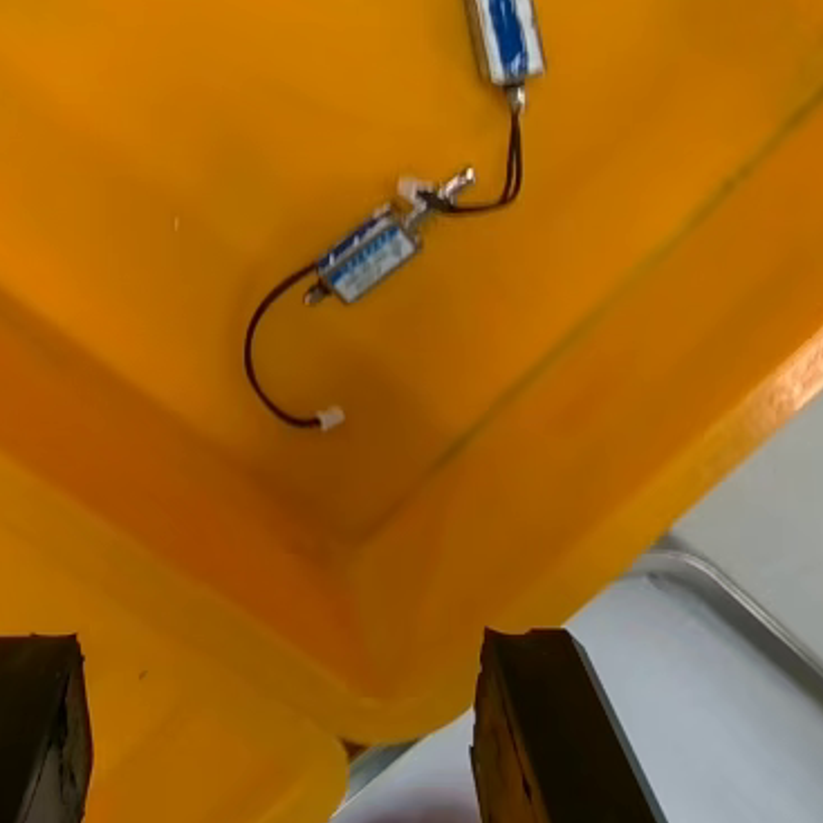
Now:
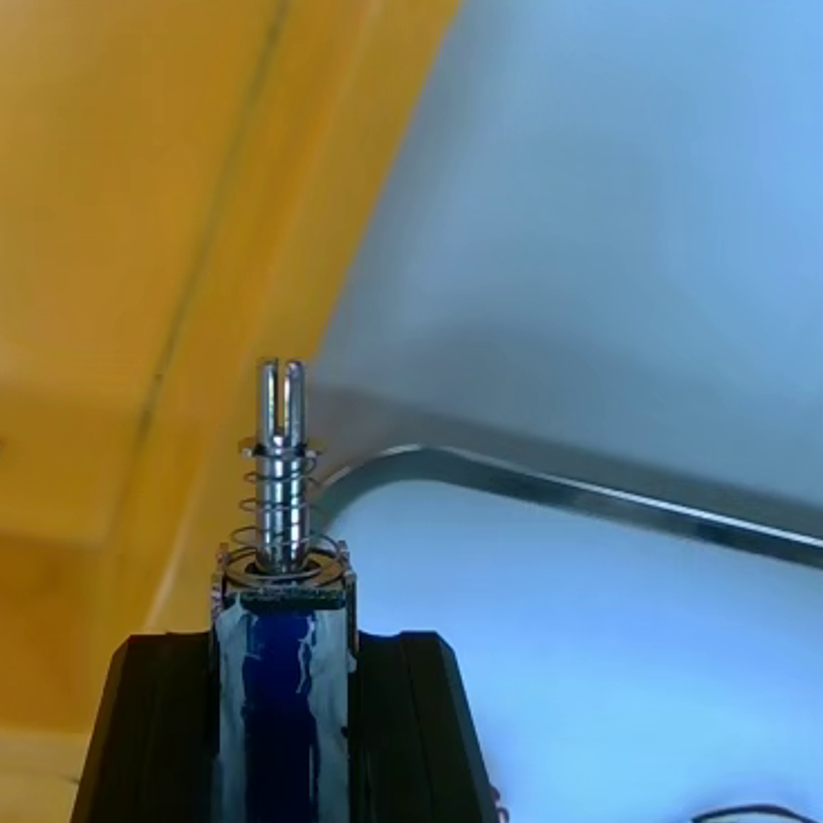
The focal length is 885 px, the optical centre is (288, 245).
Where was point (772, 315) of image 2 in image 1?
out of view
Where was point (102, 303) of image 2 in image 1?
[493, 335]
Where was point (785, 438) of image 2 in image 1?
out of view
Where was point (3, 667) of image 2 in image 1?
[322, 613]
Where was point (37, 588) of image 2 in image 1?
[324, 556]
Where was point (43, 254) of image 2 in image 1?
[476, 277]
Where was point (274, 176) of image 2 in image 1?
[753, 295]
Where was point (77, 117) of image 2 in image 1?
[564, 183]
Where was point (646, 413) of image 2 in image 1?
[812, 593]
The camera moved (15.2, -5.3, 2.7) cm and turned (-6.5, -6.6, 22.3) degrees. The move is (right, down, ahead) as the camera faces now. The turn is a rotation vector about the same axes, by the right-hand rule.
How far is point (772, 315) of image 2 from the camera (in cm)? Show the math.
In image 1: out of view, so can't triangulate
Estimated depth: about 28.9 cm
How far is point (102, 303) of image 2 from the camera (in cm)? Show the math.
In image 1: (493, 335)
Lens distortion: small
Corrected for the turn = (493, 335) rotated by (6.5, 6.6, -22.3) degrees = (602, 131)
Shift in x = 602 - 102 = 500 px
Pixels from centre = 602 - 288 = 314 px
Depth = (focal length * move right - pixels from centre * move ahead) / shift = (885 * 15.2 - 314 * 2.7) / 500 = (13452 - 847.8) / 500 = 12604.2 / 500 = 25.2 cm
